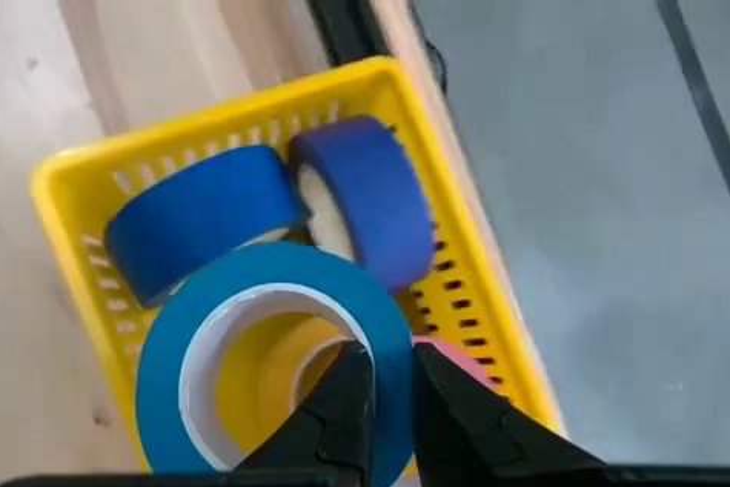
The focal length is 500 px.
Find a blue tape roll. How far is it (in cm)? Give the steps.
Location: (226, 202)
Opposite edges: (117, 266), (286, 172)
Apparent size = sqrt((286 - 117)^2 + (266 - 172)^2) = 193 px
Physical size ≈ 5.4 cm
Distance from the camera = focal length * physical size / apparent size = 500 * 5.4 / 193 = 14.0 cm
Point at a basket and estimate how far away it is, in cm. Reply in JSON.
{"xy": [89, 177], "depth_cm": 13.4}
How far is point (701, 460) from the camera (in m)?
1.269
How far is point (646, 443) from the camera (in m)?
1.237
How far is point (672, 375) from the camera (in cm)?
127.7
